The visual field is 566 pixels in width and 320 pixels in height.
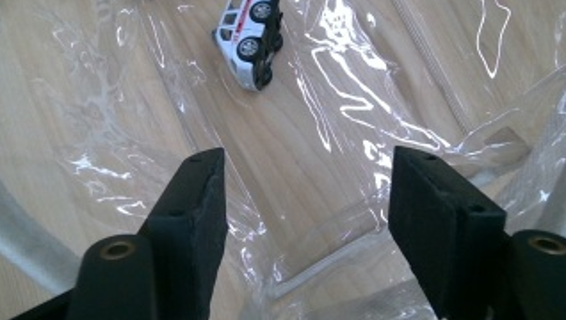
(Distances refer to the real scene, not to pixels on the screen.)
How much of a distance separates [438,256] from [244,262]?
20.1 centimetres

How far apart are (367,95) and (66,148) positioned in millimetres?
219

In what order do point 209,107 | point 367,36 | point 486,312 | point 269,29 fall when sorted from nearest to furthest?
point 486,312 < point 269,29 < point 209,107 < point 367,36

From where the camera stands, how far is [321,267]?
0.267 meters

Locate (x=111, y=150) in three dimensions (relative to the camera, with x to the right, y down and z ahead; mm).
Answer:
(-119, -7, 266)

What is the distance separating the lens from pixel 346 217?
0.275m

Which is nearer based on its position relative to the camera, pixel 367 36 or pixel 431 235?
pixel 431 235

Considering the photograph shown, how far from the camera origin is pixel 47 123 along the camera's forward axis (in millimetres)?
265

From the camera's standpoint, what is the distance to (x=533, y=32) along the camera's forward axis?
0.317m

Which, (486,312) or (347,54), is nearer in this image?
(486,312)

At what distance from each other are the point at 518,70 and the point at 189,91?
0.260 metres

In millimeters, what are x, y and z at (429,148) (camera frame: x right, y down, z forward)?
(110, -9, 290)

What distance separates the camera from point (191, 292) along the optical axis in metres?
0.071

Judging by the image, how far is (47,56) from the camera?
274mm

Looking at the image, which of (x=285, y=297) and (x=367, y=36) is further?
(x=367, y=36)

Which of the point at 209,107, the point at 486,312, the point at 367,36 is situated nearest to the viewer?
the point at 486,312

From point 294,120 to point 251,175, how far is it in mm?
51

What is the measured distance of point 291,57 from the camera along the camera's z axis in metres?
0.291

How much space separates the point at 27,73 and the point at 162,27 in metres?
0.101

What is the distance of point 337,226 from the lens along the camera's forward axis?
273 mm

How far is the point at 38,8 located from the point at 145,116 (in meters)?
0.117

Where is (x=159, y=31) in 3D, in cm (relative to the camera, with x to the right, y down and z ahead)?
(-9.2, -9.7, 28.5)

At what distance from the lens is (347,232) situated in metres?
0.273
